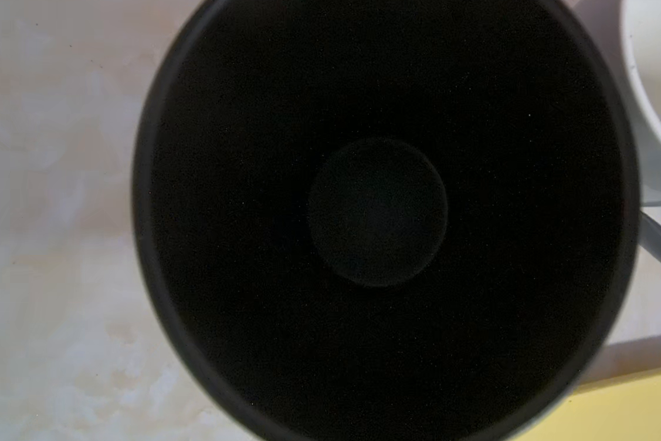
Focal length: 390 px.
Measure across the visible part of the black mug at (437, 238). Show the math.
Real size ≈ 8.1 cm
Edges: (136, 238), (636, 238)
Apparent size = 636 - 136 = 500 px
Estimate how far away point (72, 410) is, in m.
0.16
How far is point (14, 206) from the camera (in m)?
0.16
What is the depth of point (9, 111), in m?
0.17
